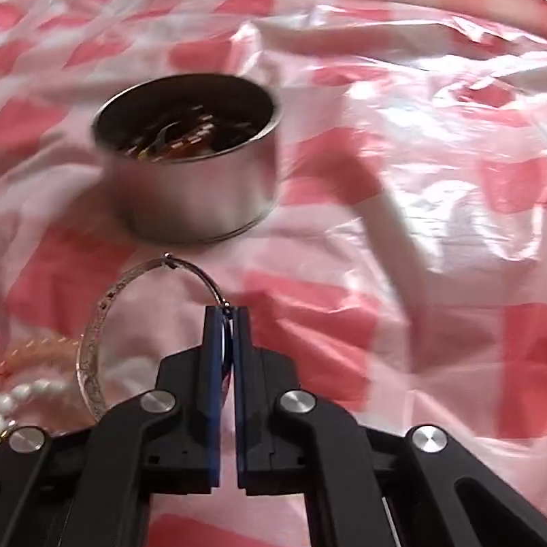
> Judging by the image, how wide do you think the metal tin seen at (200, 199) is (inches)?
3.2 in
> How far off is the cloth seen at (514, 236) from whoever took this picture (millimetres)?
161 mm
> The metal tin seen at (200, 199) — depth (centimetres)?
19.2 cm
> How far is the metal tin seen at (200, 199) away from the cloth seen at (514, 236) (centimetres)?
15.0 cm
